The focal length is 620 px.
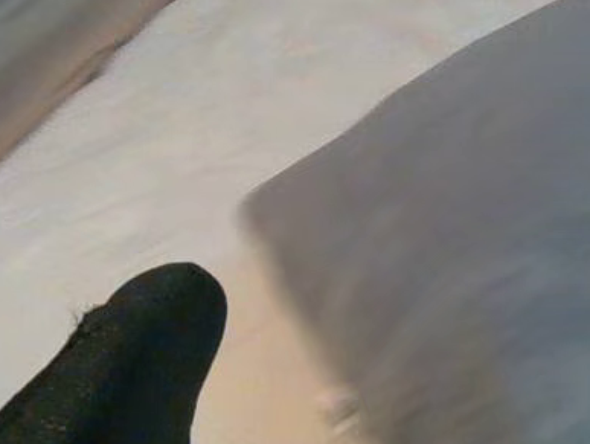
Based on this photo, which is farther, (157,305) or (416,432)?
(416,432)

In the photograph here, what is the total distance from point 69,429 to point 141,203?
512mm

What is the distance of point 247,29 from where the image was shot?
772mm

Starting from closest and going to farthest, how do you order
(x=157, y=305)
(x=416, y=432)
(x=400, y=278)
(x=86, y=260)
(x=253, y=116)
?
(x=157, y=305) → (x=416, y=432) → (x=400, y=278) → (x=86, y=260) → (x=253, y=116)

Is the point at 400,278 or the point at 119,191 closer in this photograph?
the point at 400,278

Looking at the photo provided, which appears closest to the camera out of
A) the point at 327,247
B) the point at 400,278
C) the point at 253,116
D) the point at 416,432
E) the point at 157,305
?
the point at 157,305

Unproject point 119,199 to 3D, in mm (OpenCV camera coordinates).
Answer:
(-153, -19, 579)

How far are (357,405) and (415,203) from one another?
0.255ft

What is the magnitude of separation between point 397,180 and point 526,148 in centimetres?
5.2

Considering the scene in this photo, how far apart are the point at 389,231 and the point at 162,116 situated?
1.583 ft

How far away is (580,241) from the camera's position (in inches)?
7.75

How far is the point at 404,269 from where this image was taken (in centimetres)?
22.3

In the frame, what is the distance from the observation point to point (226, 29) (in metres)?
0.793

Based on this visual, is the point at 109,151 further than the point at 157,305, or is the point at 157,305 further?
the point at 109,151

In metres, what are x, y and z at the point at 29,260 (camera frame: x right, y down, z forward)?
(-0.221, 0.033, 0.553)

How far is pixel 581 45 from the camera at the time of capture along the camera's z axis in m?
0.248

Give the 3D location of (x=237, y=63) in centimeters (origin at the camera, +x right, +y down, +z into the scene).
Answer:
(-6.2, -17.4, 71.2)

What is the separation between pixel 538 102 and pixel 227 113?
0.431 metres

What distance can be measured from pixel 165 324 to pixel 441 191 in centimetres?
16.8

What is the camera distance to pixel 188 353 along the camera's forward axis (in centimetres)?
8.9

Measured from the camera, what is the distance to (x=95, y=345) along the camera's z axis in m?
0.076

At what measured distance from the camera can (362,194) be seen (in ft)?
0.845

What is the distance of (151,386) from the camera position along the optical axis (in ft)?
0.247
